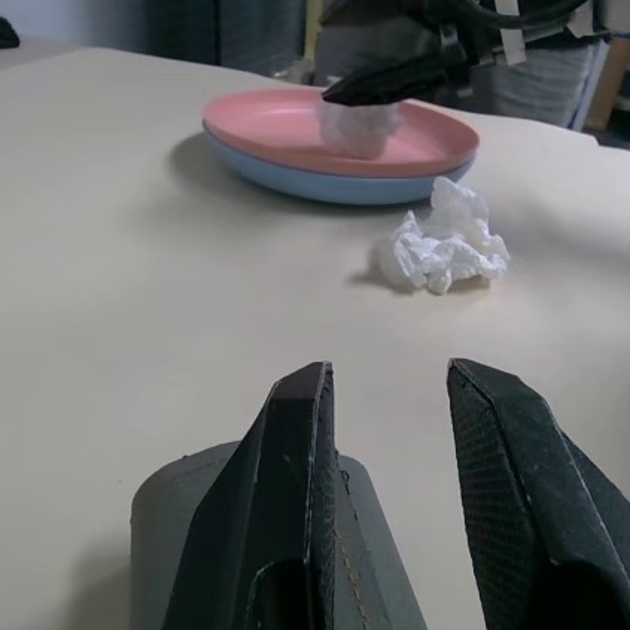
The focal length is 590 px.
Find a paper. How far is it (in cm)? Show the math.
Position in the image: (447, 249)
Opposite edges: (407, 214), (475, 276)
Apparent span = sqrt((475 - 407)^2 + (276 - 214)^2) = 92 px
Real span: about 5.0 cm
Distance = focal length * real span / apparent span = 590 * 5.0 / 92 = 32.1 cm
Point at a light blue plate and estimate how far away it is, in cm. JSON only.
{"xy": [309, 185], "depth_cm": 35.2}
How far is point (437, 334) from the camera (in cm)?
26.7
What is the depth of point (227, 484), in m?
0.069
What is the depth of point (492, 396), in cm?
7.9
